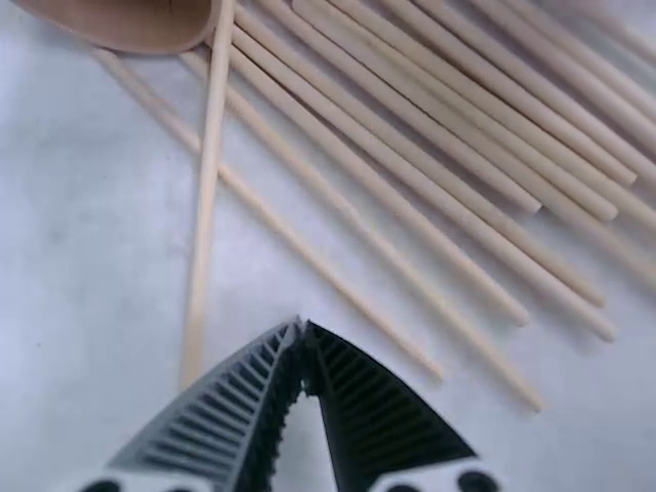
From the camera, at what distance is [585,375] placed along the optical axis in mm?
125

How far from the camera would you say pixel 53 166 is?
161mm

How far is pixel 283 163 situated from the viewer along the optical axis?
147mm

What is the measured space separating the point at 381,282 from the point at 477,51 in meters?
0.076

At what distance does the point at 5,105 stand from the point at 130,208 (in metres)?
0.067

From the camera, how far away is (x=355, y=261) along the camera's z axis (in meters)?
0.139

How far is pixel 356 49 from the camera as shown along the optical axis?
146 millimetres

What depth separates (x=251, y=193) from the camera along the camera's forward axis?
0.479 ft

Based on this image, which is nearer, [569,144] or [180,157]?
[569,144]

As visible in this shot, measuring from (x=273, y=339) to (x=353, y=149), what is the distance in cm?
6.4

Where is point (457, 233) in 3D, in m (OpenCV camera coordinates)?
(0.038, -0.004, 0.136)

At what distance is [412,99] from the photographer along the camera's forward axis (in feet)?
0.464

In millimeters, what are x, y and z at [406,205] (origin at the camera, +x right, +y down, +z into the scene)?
(23, -12, 138)

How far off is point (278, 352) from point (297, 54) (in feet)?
0.310

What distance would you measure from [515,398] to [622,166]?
7.1cm

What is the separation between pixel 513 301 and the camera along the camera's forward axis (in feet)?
0.422

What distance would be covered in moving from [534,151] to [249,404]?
10.4 centimetres

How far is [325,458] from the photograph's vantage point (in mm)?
132

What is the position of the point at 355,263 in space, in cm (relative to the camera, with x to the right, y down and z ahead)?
(0.8, 0.5, 13.9)

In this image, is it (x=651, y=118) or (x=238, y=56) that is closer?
(x=651, y=118)
